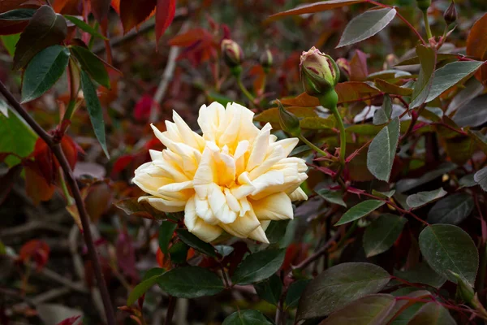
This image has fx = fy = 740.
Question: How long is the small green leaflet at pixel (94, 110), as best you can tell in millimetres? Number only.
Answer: 55

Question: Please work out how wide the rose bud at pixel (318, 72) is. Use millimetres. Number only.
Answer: 20

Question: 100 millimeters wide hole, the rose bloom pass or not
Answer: yes

